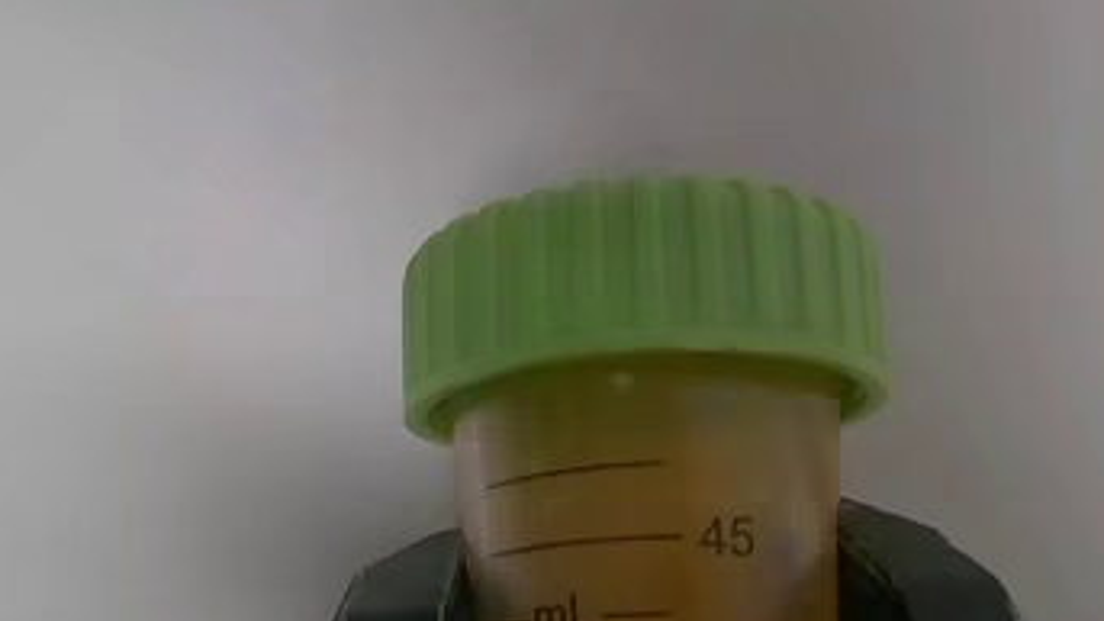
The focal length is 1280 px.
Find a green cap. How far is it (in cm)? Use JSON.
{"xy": [642, 265], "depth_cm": 8.1}
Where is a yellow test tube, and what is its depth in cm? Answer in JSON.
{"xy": [642, 355], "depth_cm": 8.2}
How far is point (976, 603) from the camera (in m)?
0.08
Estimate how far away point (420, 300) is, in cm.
9.1
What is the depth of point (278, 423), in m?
0.11
